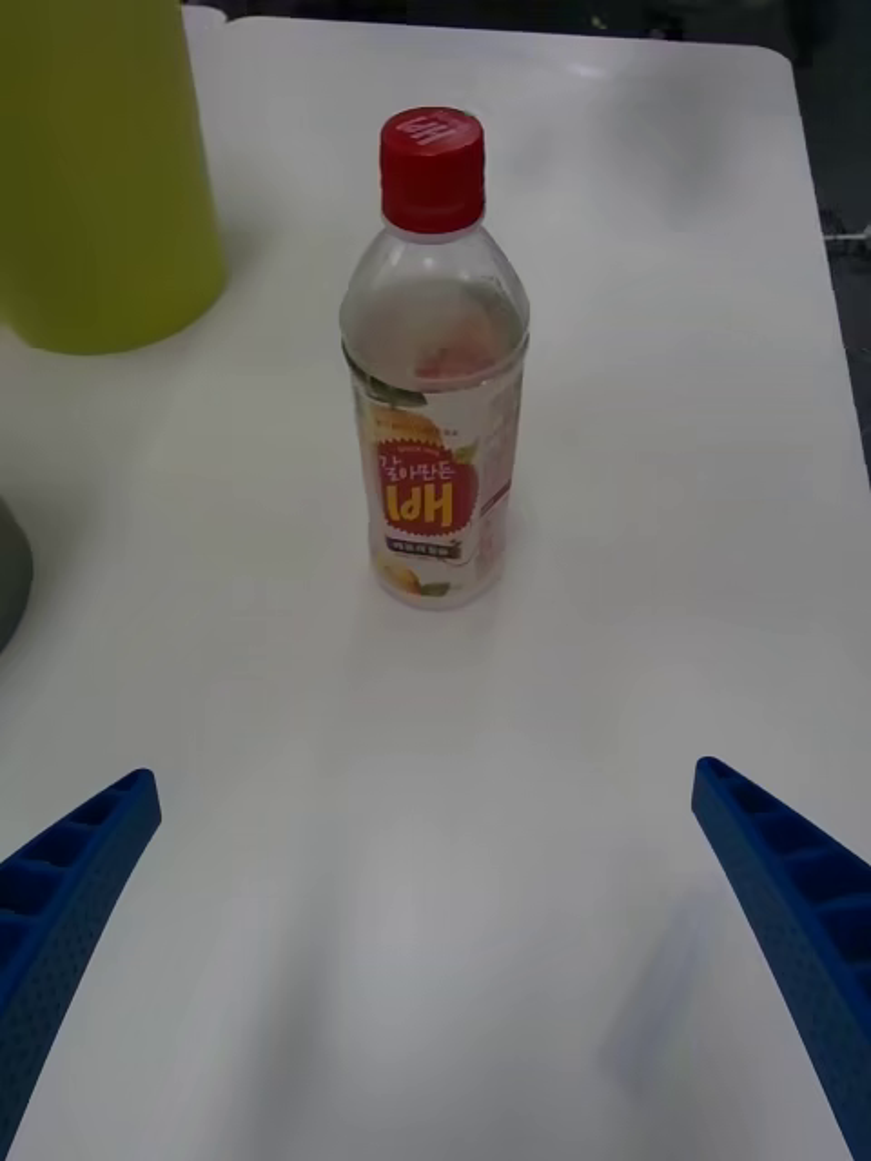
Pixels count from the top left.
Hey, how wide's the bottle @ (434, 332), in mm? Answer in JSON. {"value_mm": 61}
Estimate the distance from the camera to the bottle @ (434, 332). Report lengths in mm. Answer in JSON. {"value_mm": 230}
